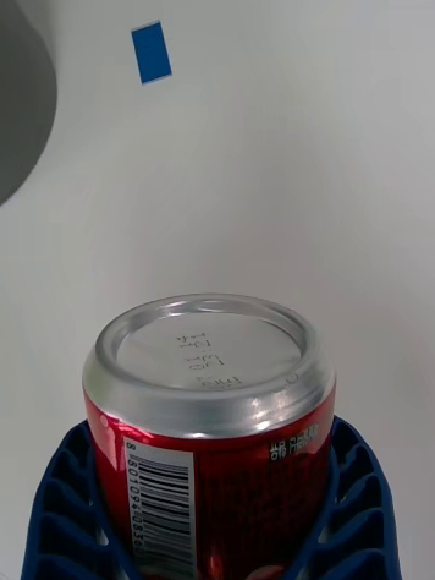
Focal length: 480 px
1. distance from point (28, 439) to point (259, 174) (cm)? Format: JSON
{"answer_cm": 18.5}
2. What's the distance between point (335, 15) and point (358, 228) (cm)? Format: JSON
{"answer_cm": 12.0}
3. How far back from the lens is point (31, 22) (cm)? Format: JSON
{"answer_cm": 28.6}
